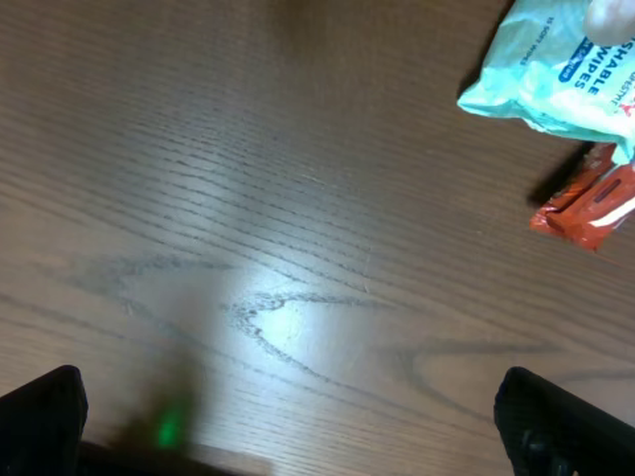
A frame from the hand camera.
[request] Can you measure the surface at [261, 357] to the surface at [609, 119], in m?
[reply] It's about 0.236 m.
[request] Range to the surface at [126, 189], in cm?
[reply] The depth is 23.8 cm.
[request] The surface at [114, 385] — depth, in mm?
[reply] Somewhere near 302 mm.
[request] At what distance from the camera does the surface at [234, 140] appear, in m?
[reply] Approximately 0.229 m.
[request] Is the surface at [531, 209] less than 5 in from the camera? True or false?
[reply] False
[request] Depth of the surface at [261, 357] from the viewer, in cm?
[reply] The camera is 29.4 cm from the surface at [261, 357].
